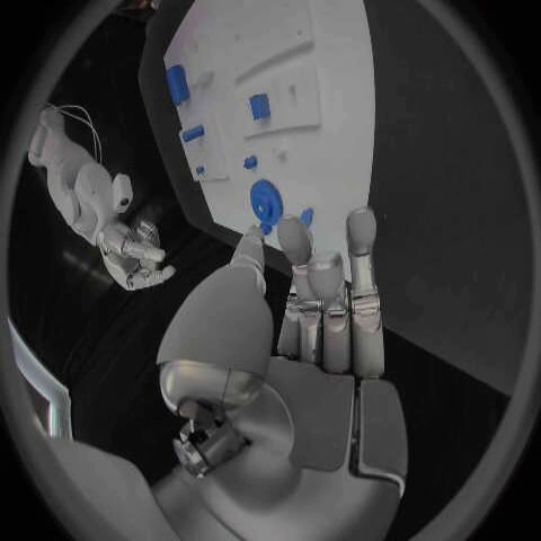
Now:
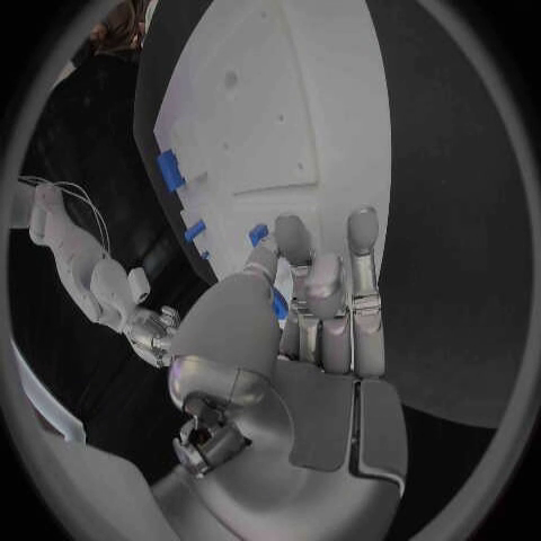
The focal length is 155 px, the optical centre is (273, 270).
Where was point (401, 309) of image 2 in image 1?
[402, 175]
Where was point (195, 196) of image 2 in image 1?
[197, 107]
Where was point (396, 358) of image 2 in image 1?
[399, 260]
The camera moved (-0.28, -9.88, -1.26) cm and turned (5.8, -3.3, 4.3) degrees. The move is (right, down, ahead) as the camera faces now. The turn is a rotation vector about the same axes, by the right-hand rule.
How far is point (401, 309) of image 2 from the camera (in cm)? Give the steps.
In image 1: (402, 175)
Lens distortion: too large to triangulate
Depth by eye ≈ 11.6 cm
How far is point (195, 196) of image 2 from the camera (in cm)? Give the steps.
In image 1: (197, 107)
Lens distortion: too large to triangulate
Depth by eye ≈ 24.0 cm
